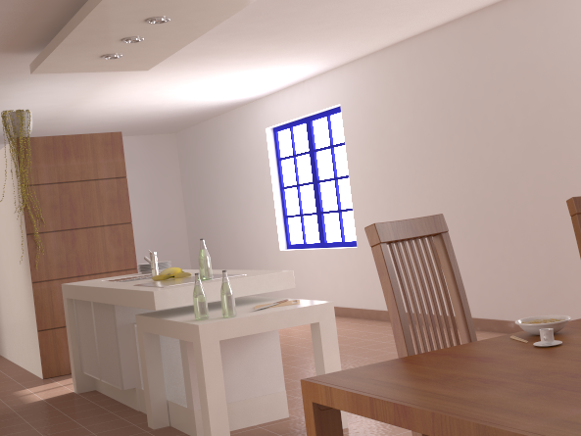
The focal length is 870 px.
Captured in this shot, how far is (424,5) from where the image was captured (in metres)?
6.25

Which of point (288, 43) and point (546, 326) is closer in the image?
point (546, 326)

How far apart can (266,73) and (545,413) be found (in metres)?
7.27

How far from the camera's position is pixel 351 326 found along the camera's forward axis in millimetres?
8151

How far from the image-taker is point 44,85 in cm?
768

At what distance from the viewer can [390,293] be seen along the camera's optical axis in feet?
7.50

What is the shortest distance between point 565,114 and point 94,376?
3713mm

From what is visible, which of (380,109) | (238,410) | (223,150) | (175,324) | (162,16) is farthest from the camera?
(223,150)

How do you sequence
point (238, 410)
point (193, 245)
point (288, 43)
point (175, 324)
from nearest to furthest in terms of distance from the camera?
point (175, 324), point (238, 410), point (288, 43), point (193, 245)

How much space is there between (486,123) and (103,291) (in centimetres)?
321

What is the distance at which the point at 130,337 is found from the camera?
545cm

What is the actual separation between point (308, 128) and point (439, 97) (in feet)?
8.07

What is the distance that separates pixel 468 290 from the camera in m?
7.12

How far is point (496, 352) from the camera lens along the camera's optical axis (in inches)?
79.3

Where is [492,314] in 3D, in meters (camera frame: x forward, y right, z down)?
(6.90, 1.60, 0.77)

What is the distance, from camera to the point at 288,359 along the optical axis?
674 centimetres

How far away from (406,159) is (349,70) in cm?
122

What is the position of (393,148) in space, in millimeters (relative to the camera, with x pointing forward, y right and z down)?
(7861, 932, -630)

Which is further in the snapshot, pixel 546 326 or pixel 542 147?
pixel 542 147

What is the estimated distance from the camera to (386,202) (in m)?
8.05

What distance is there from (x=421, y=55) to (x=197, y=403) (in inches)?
156

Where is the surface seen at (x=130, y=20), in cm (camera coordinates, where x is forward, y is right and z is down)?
(511, -94, -117)

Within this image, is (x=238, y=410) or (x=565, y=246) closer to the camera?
(x=238, y=410)
